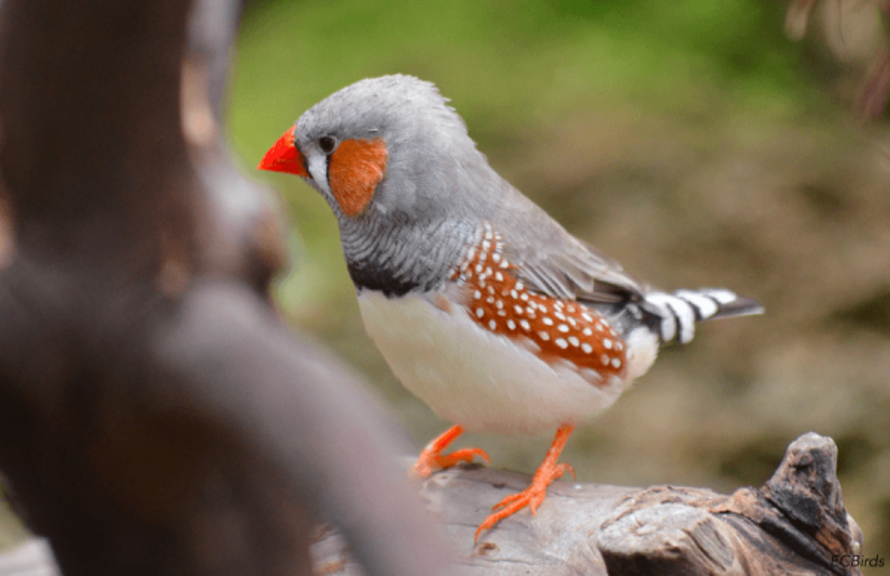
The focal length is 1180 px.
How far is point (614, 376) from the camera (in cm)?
23.7
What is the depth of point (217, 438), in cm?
13.1
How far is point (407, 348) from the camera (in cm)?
22.4
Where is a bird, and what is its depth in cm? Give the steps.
Location: (476, 279)
Opposite edges: (312, 110), (605, 404)
Size in pixels = sqrt((605 - 312)^2 + (404 - 110)^2) = 415 px
True size ≈ 7.8 cm
Depth = focal length * true size / size in pixels = 1180 * 7.8 / 415 = 22.2 cm
